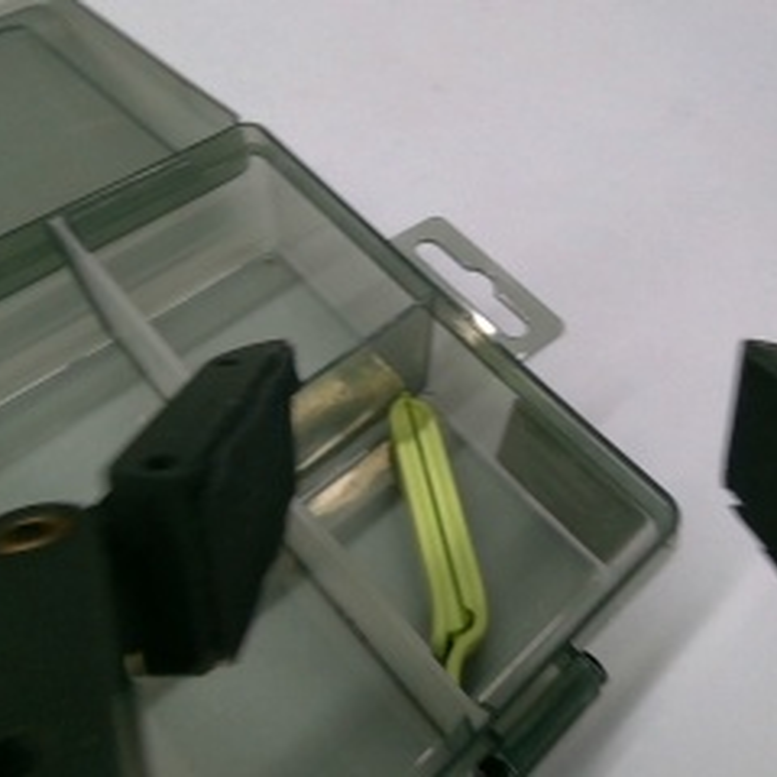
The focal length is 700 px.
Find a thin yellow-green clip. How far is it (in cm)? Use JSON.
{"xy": [416, 432], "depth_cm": 16.0}
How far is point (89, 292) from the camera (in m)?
0.152
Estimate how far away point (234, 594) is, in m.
0.073
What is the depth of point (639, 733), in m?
0.140
